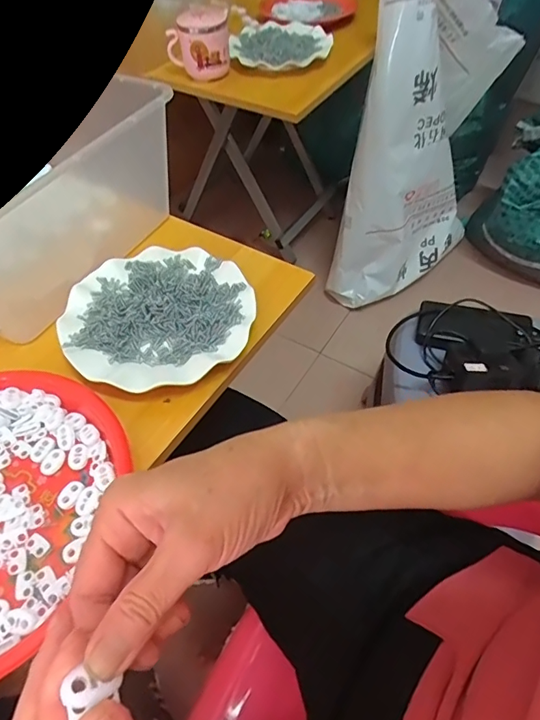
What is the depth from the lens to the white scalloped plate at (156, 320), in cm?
47.2
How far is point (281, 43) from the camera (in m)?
0.833
